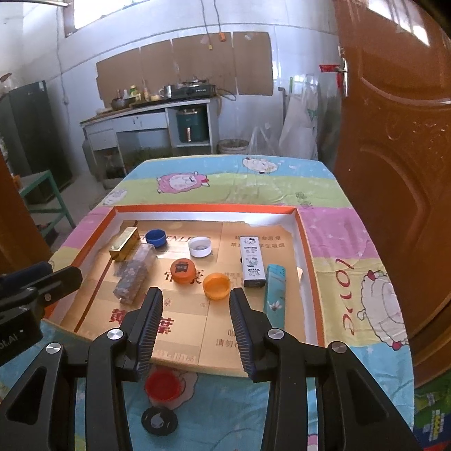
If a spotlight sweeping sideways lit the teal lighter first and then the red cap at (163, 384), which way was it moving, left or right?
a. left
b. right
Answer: a.
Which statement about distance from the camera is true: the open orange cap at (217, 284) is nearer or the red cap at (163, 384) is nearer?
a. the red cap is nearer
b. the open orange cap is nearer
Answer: a.
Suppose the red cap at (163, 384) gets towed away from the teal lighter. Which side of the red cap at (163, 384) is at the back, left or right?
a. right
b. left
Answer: a.
